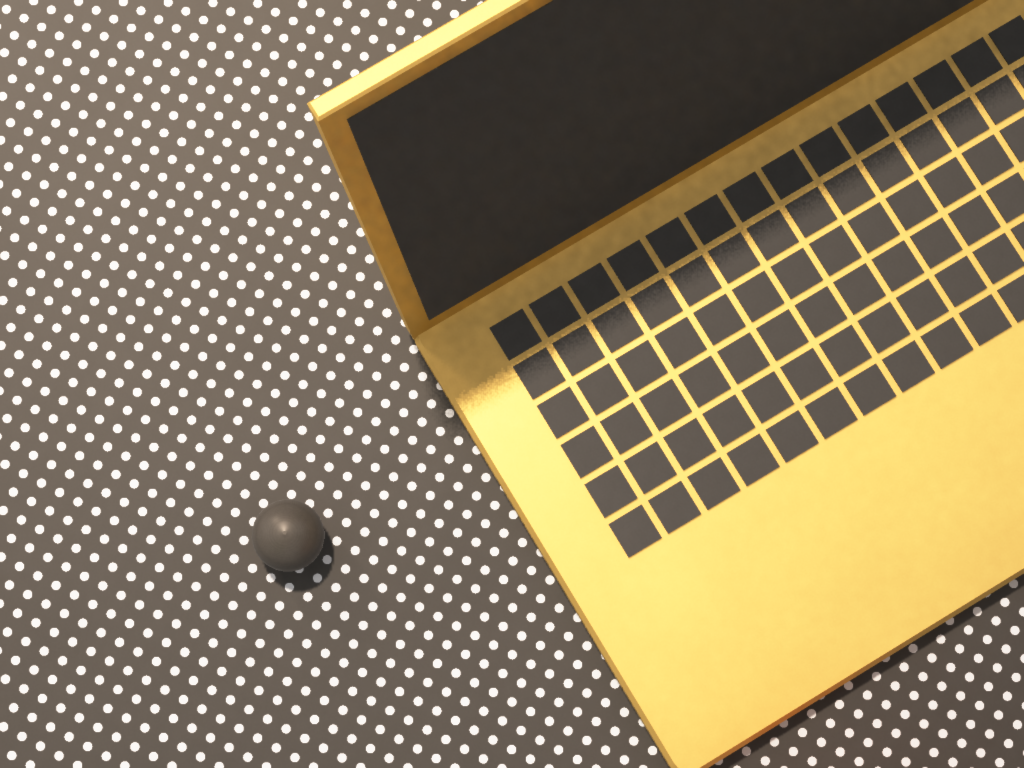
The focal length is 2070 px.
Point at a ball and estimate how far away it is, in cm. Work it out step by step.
Pixel: (288, 535)
Opposite edges: (252, 535), (323, 535)
Apparent size = 323 - 252 = 71 px
Physical size ≈ 2.8 cm
Depth = focal length * physical size / apparent size = 2070 * 2.8 / 71 = 81.6 cm
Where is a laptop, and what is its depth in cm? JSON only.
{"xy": [720, 318], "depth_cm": 85.9}
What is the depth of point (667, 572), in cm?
84.5
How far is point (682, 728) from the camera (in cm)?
83.6
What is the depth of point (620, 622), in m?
0.842
